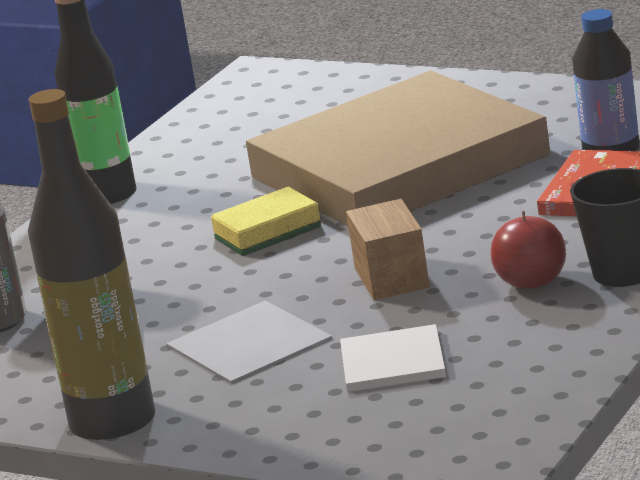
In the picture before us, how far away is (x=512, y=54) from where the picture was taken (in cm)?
469.5

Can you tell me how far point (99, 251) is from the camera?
7.171 feet

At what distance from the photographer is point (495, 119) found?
2.654 metres

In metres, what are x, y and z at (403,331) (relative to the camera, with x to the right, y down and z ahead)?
(0.074, 0.081, 2.336)

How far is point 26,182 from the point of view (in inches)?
175.57

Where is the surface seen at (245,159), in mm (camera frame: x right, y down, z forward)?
(-78, -84, 2764)

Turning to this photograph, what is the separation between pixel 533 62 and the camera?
4.646 meters

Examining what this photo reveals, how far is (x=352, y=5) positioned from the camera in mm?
5046

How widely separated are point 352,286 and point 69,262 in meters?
0.360

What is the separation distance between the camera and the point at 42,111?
2151 mm

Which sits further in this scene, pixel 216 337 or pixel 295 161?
pixel 295 161

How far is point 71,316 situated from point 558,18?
8.980ft

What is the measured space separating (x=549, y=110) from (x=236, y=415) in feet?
2.164

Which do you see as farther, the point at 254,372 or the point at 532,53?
the point at 532,53

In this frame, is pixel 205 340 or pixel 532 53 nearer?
pixel 205 340

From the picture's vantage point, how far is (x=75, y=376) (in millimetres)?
2231

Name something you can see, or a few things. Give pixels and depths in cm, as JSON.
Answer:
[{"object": "bottle", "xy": [604, 87], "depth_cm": 259.6}]

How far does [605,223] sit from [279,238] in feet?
1.205
